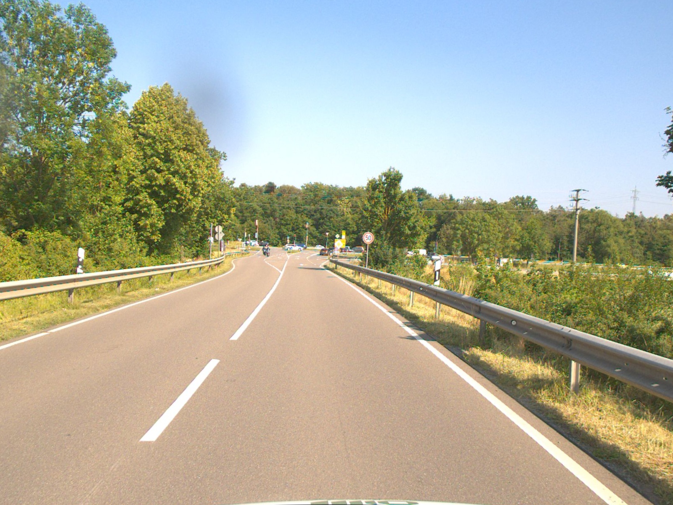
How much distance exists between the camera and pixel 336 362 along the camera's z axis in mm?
9280

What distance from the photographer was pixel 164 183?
116 ft

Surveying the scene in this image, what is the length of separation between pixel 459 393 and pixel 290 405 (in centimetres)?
191

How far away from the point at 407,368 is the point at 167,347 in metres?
3.80

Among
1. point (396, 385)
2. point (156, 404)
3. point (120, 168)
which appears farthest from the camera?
point (120, 168)

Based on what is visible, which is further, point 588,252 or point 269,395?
point 588,252

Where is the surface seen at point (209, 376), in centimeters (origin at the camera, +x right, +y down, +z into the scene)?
(-154, 142, 820)

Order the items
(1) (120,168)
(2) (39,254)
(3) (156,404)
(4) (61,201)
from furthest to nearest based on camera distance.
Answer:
(1) (120,168) → (4) (61,201) → (2) (39,254) → (3) (156,404)

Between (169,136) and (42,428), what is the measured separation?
104 ft

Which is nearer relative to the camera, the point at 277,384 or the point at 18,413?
the point at 18,413

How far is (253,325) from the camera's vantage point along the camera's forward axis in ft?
44.4

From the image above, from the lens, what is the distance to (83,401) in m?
6.73

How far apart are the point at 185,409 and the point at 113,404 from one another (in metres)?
0.73

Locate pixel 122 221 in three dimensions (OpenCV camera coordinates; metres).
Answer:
(-9.82, -1.32, 30.99)

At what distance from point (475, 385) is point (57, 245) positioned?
59.2ft

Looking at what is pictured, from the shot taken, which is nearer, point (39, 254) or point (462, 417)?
point (462, 417)

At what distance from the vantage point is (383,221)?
49543mm

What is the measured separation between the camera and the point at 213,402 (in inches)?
263

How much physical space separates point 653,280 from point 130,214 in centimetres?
2247

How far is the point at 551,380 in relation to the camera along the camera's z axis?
7.86 m

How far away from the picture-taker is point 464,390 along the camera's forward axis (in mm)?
7600

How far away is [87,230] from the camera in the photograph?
85.6ft

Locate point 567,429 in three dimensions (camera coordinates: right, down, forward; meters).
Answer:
(2.02, 1.48, 5.98)
